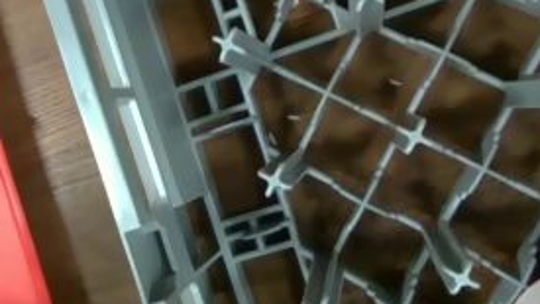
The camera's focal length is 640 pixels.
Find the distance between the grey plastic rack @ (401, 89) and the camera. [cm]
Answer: 31.5 centimeters.
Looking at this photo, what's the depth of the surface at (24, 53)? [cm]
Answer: 34.7 centimeters.
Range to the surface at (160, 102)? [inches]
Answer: 11.7 inches.
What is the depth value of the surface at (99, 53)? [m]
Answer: 0.244 meters.
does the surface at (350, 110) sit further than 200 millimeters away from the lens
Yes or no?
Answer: Yes.
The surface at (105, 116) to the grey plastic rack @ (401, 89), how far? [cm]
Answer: 14.9 centimeters.
